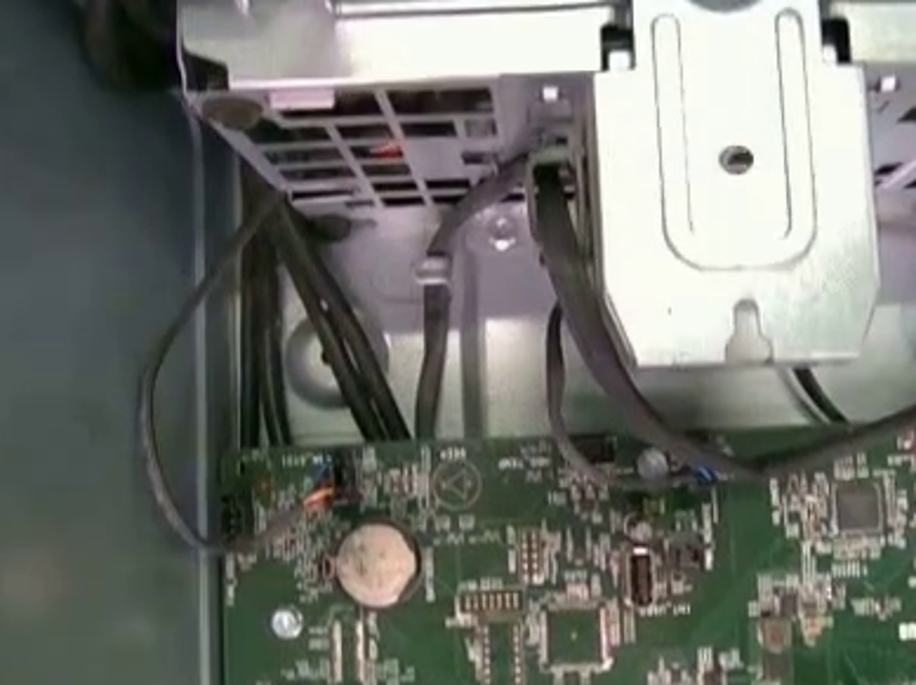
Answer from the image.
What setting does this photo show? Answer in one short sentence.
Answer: It shows the inside of an opened computer case.
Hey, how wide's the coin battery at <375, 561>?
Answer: 21 mm
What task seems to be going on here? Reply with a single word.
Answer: Disassembly
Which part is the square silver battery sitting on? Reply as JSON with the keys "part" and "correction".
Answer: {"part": "green circuit board", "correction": "The battery is round, not square."}
